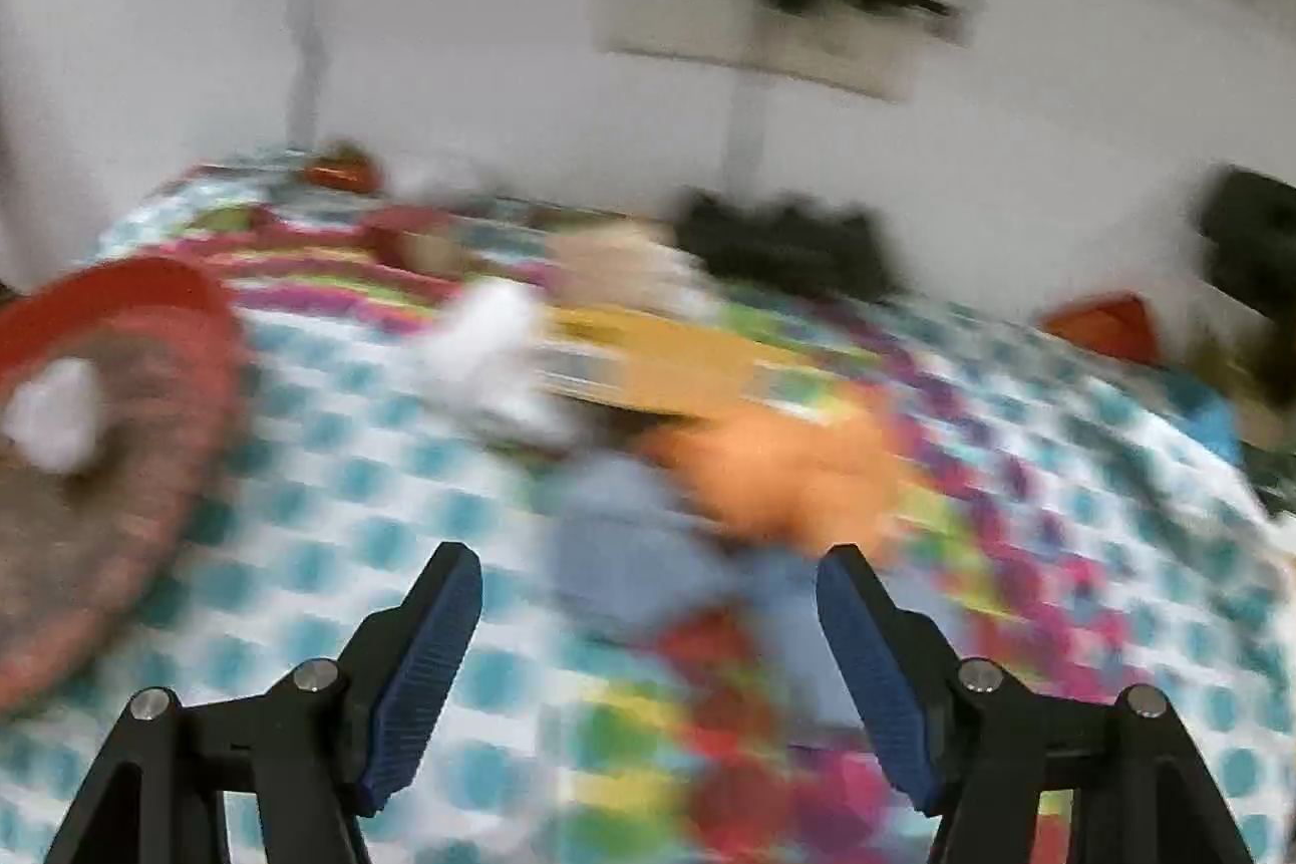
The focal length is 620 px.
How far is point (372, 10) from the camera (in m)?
0.348
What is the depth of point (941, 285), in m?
0.351
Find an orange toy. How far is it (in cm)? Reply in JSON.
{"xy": [776, 477], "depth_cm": 17.6}
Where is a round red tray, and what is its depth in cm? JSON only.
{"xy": [157, 313], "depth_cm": 30.9}
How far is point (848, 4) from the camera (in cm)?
26.0
